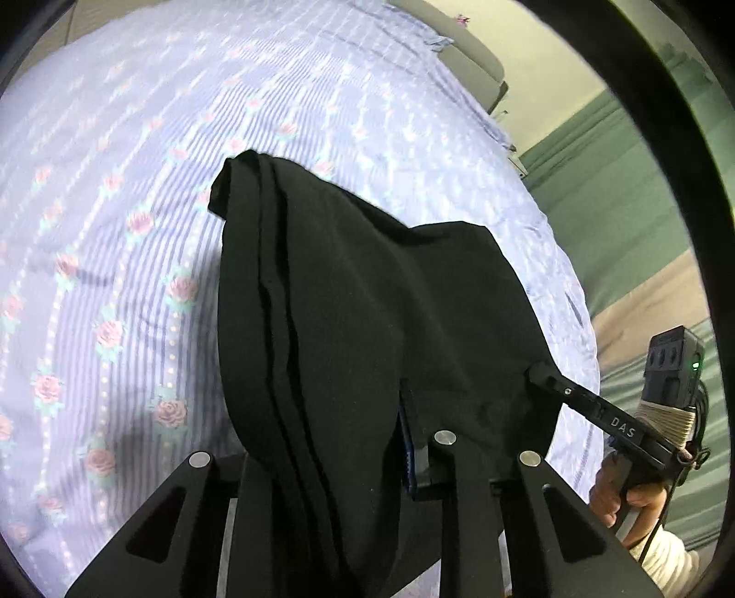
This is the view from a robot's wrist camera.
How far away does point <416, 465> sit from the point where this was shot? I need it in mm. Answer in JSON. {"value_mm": 66}
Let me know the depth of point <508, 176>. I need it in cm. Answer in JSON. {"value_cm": 82.7}
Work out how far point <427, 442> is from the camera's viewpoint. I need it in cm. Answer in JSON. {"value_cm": 7.4}
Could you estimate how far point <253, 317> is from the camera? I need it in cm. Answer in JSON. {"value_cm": 7.7}
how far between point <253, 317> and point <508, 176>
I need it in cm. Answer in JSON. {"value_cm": 104.9}
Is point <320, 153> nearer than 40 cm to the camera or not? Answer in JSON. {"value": true}
